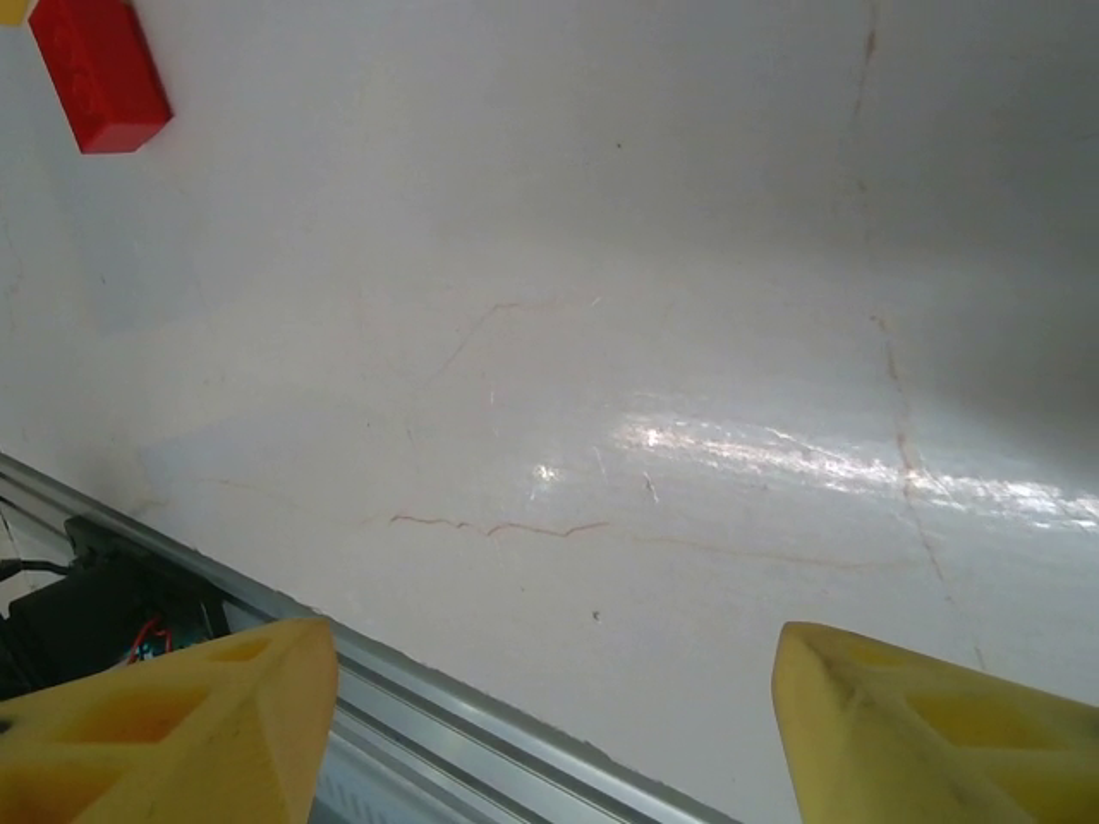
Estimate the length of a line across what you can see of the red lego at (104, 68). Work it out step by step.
Real size ≈ 3.6 cm
Edges: (56, 88), (148, 51)
Size in pixels = sqrt((148 - 56)^2 + (88 - 51)^2) = 99 px
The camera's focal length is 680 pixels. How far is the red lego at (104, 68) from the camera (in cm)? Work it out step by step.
Depth = focal length * real size / size in pixels = 680 * 3.6 / 99 = 24.7 cm
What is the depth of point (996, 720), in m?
0.070
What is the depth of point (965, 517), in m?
0.128
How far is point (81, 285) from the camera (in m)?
0.347
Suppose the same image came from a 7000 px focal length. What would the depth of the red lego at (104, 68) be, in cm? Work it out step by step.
Depth = focal length * real size / size in pixels = 7000 * 3.6 / 99 = 254.5 cm
